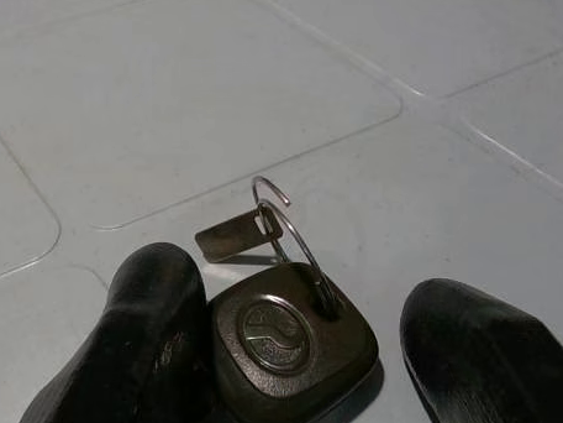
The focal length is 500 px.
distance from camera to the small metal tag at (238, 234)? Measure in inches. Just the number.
4.9
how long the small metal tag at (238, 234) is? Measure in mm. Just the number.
20
